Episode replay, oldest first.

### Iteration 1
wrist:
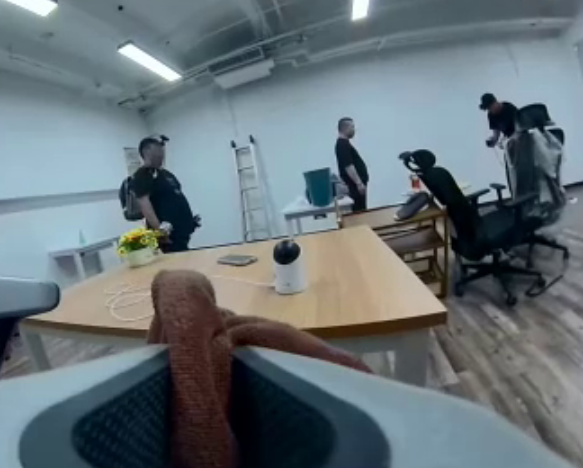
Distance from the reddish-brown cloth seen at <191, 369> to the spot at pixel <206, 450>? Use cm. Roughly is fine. 3 cm
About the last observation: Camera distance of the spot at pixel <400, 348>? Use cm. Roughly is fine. 44 cm
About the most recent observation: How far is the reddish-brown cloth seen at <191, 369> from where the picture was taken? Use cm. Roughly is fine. 8 cm

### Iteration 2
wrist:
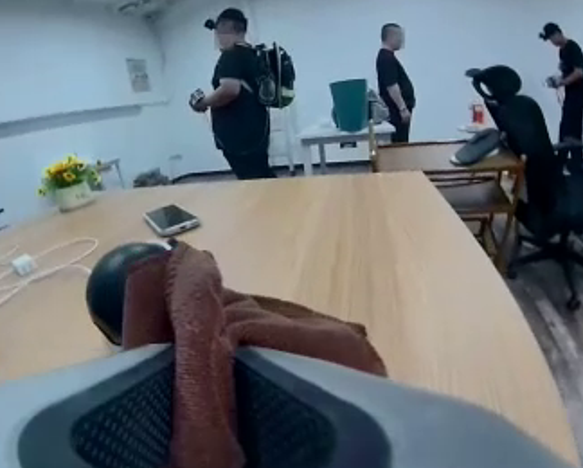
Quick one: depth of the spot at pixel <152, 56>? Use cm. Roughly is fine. 347 cm
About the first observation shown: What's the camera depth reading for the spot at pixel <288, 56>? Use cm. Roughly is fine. 374 cm
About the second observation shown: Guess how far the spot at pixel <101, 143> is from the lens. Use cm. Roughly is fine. 280 cm
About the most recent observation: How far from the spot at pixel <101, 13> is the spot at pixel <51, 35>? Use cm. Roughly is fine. 98 cm
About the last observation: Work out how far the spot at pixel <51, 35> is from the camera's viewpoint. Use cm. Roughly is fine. 182 cm
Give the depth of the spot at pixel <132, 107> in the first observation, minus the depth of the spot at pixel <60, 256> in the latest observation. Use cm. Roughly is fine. 365 cm
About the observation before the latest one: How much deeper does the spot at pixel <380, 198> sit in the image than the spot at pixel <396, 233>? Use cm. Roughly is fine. 224 cm
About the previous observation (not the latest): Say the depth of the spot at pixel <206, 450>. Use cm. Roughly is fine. 8 cm
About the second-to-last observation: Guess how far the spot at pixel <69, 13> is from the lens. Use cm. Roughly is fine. 156 cm
